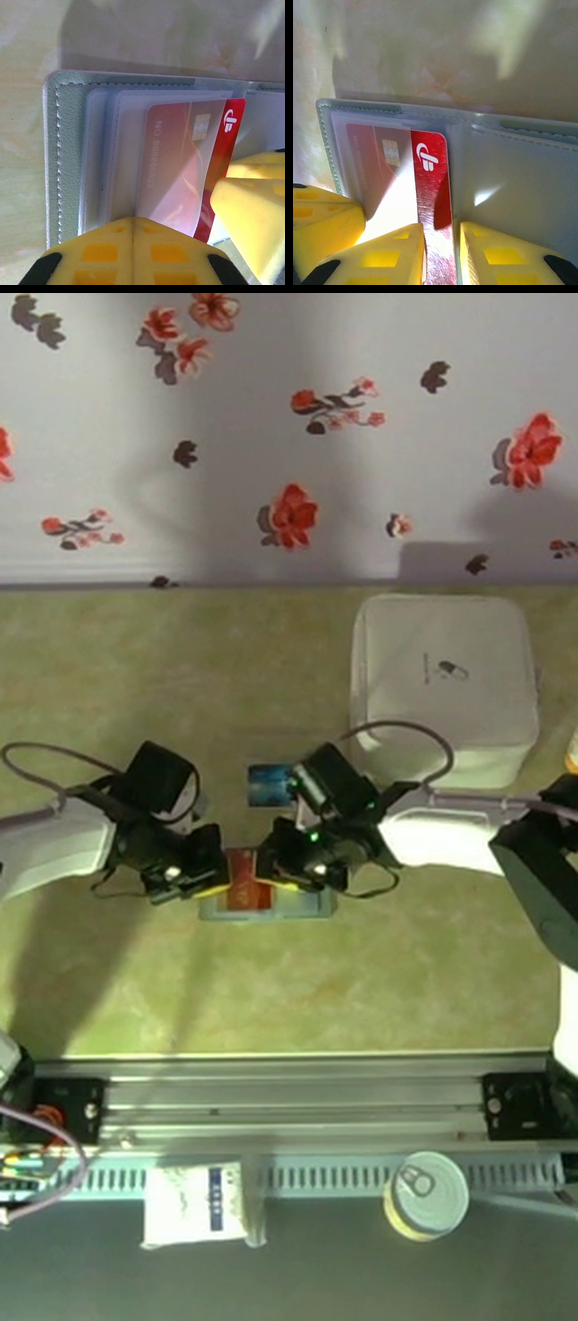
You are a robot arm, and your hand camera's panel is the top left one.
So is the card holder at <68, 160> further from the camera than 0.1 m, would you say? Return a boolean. False
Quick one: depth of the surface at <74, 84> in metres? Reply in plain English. From the viewpoint of this photo, the surface at <74, 84> is 0.07 m away.
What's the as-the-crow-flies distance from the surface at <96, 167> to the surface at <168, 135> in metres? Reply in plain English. A straight line from the surface at <96, 167> to the surface at <168, 135> would be 0.03 m long.
